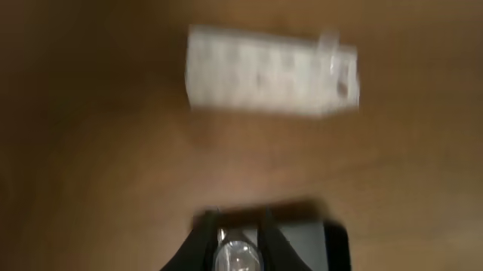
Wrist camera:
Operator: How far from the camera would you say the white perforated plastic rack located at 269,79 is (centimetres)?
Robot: 24.7 cm.
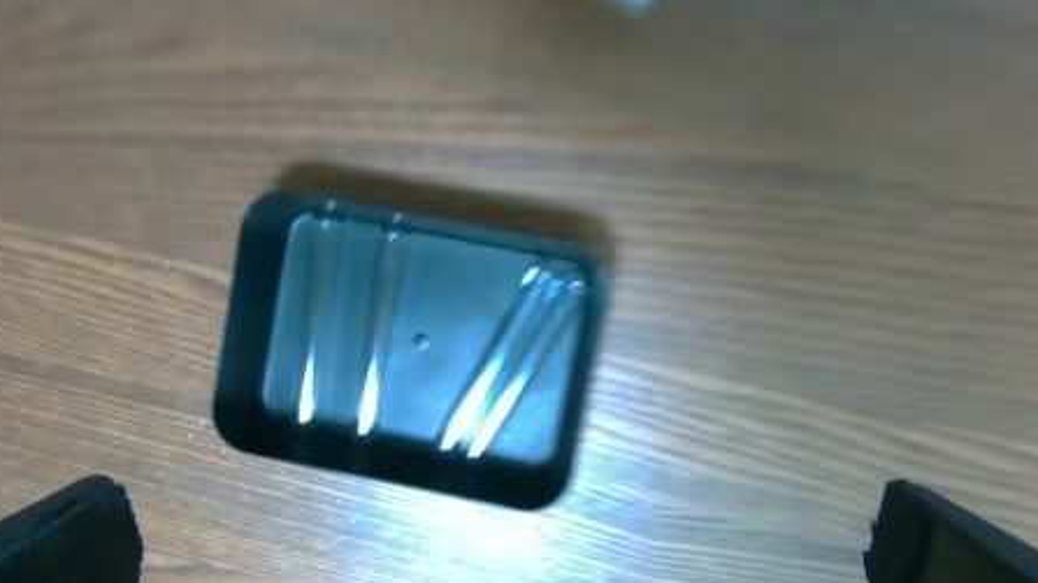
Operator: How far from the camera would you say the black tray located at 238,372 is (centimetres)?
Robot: 38.8 cm.
